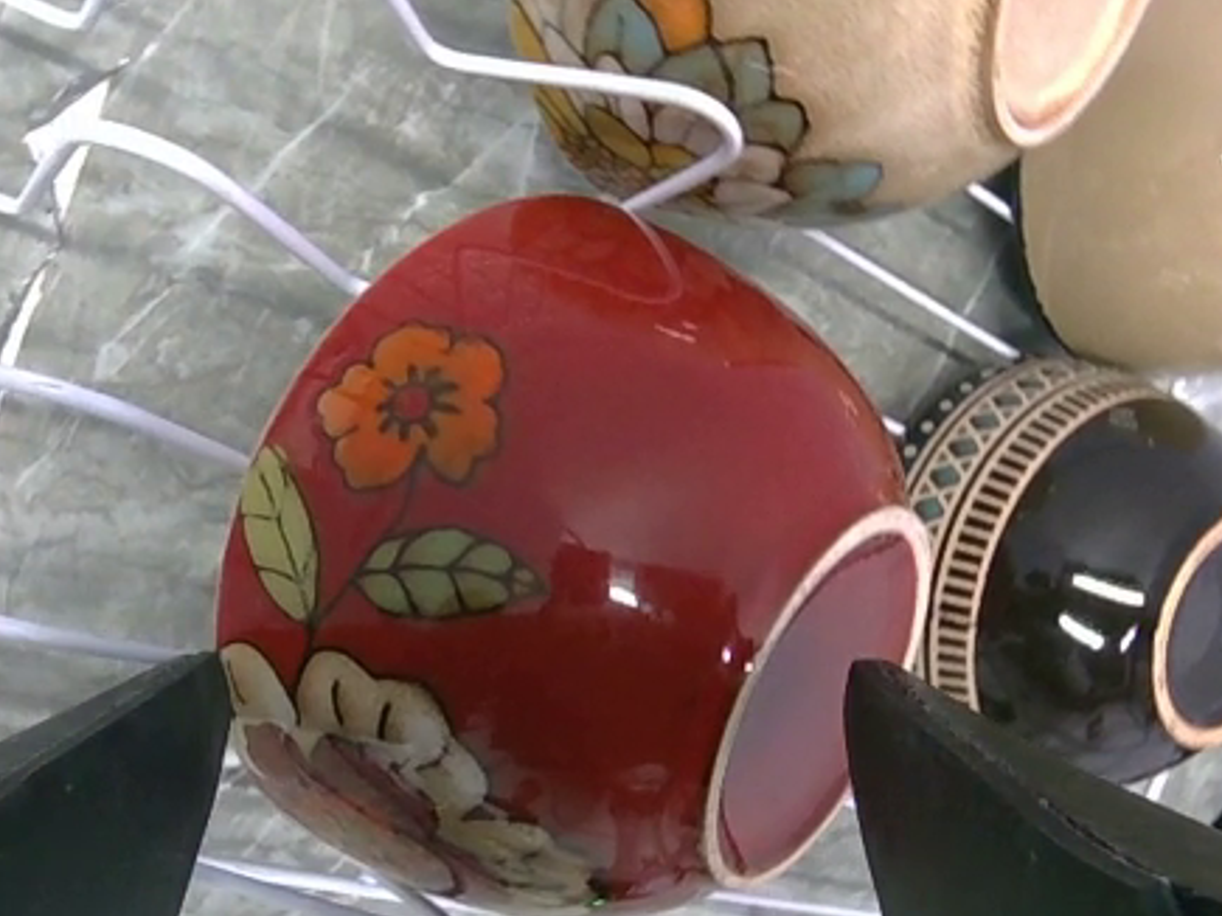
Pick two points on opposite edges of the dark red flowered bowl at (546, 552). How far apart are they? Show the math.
Physical size ~ 10.0 cm
Opposite edges: (378, 876), (765, 296)
Size in pixels = sqrt((765 - 378)**2 + (876 - 296)**2) = 697 px
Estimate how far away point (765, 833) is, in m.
0.154
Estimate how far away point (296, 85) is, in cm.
20.9
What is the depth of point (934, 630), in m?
0.245
